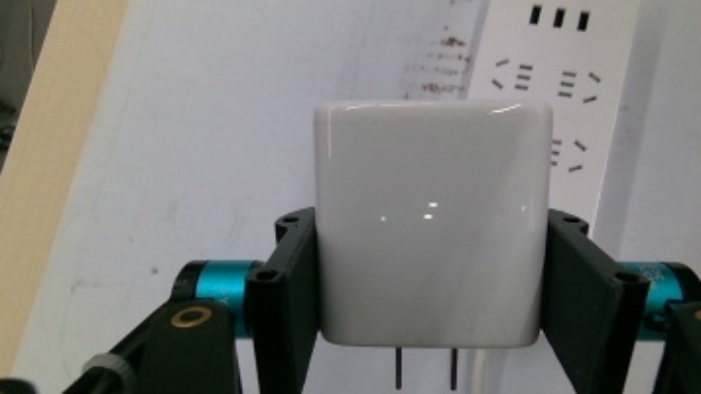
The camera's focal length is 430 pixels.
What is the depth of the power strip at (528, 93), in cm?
25.0
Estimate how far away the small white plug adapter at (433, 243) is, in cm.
9.2
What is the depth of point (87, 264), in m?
0.32
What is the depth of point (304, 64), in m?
0.31
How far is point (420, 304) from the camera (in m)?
0.09
